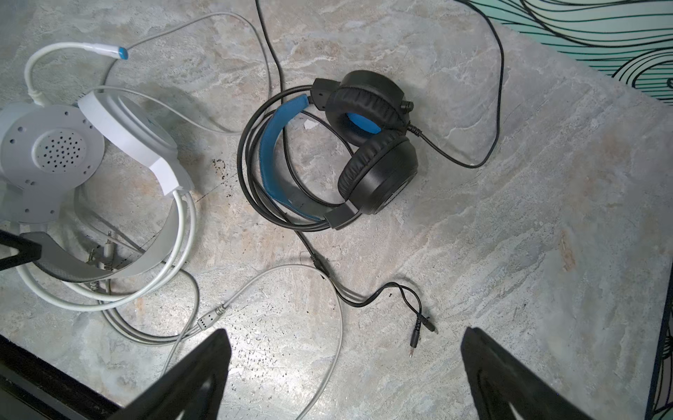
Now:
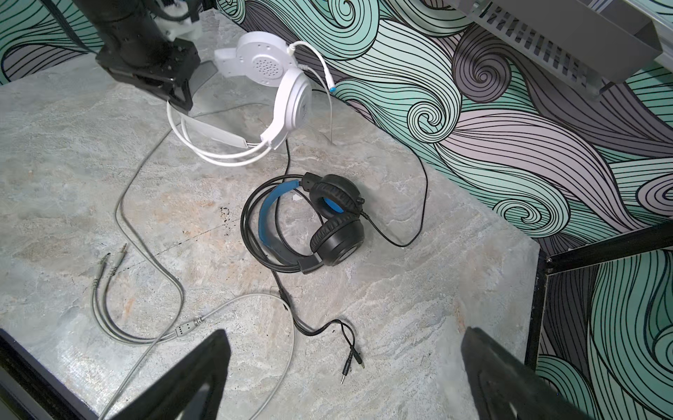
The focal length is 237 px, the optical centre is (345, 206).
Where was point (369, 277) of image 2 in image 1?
[429, 217]
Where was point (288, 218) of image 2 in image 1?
[304, 157]
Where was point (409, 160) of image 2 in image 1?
[471, 24]
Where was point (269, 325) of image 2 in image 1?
[307, 300]
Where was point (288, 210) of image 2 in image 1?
[302, 145]
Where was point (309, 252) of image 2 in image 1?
[340, 199]
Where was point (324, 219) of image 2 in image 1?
[354, 148]
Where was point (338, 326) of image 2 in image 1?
[394, 289]
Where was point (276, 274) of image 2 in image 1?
[303, 236]
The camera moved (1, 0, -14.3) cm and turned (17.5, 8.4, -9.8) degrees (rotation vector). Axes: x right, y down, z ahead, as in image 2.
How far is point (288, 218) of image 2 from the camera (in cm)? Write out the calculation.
Match in image 1: (304, 157)
Lens distortion: small
Corrected for the turn = (304, 157) rotated by (-17.5, -8.4, 9.8) degrees = (271, 220)
Parallax in x = 271 − 288 = -17 px
Pixels from centre = 271 − 345 = -74 px
Depth = (focal length × move right − pixels from centre × move ahead) / parallax = (237 × 1 − (-74) × (-14.3)) / (-17) = (237 − 1058.2) / (-17) = -821.2 / (-17) = 48.3 cm
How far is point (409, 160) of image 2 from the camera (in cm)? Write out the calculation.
Match in image 1: (471, 24)
Lens distortion: small, but non-square pixels can throw off triangulation
Depth ≈ 63.7 cm
